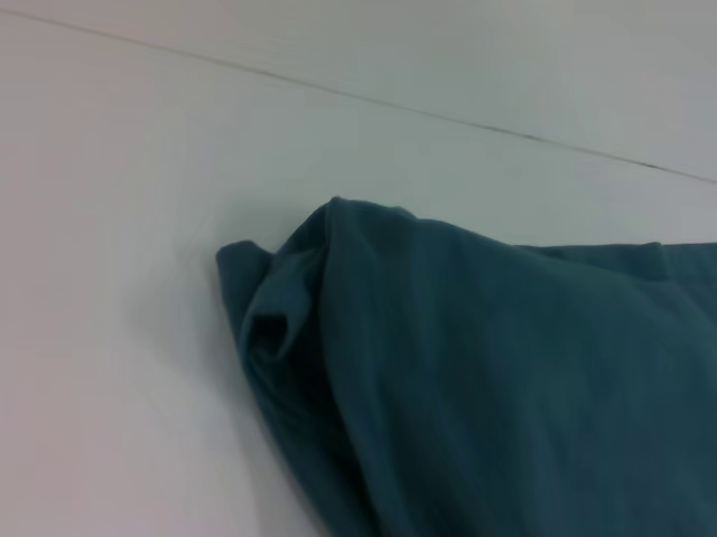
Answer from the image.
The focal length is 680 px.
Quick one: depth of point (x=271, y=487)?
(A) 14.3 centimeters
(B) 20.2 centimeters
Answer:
(B)
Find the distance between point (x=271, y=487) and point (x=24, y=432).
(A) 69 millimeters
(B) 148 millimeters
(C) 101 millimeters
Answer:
(A)
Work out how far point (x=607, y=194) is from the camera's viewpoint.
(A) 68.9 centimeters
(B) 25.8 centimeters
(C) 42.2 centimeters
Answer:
(C)
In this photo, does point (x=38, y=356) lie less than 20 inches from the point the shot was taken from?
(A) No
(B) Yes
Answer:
(B)
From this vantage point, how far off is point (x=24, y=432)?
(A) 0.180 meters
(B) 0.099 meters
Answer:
(A)
